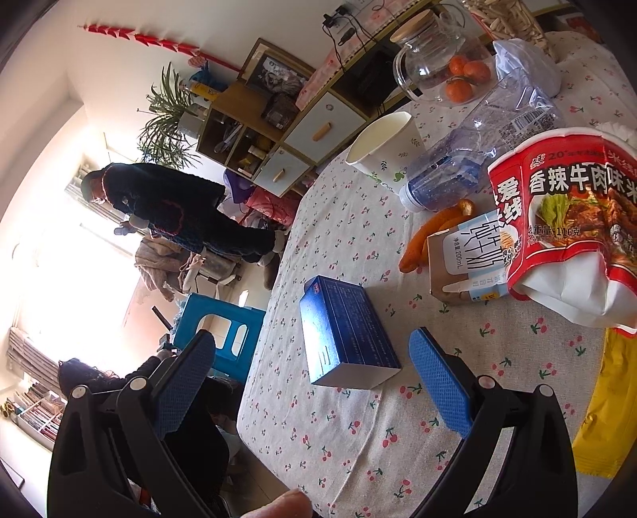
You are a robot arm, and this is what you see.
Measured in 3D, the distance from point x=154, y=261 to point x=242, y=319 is 178.1 cm.
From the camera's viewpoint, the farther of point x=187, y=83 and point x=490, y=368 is point x=187, y=83.
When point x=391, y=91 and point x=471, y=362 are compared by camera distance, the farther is point x=391, y=91.
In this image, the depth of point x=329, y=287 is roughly 23.3 cm.
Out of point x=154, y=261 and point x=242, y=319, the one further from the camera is point x=154, y=261.
